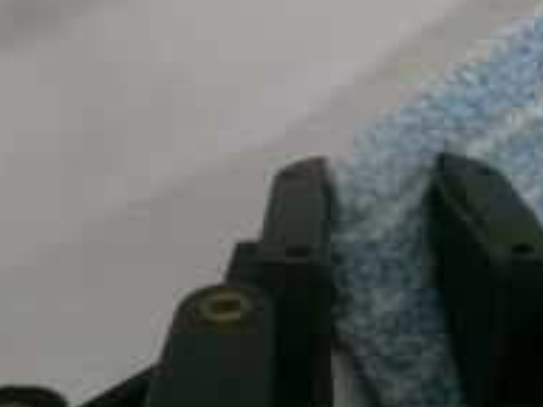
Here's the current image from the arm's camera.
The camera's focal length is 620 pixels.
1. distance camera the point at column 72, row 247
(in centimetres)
11.0
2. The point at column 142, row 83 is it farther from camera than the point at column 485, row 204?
Yes.
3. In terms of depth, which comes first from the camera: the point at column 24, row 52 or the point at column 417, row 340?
point at column 417, row 340
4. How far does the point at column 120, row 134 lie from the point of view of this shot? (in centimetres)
11.9
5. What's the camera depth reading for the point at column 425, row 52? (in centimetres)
13.3
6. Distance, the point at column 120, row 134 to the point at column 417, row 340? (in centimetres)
6.7
